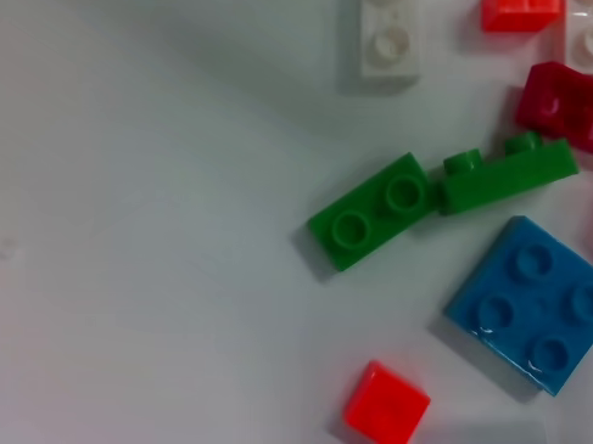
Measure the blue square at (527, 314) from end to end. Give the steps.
Physical span ~ 3.1 cm
Endpoints: (498, 354), (574, 251)
Span in the image = sqrt((574 - 498)**2 + (354 - 251)**2) = 128 px
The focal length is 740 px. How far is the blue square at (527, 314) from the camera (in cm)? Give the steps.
Distance = focal length * physical span / span in the image = 740 * 3.1 / 128 = 17.9 cm
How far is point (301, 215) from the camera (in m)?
0.189
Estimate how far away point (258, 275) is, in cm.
18.8
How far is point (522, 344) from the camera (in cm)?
17.7
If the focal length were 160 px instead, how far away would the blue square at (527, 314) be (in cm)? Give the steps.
Distance = focal length * physical span / span in the image = 160 * 3.1 / 128 = 3.9 cm
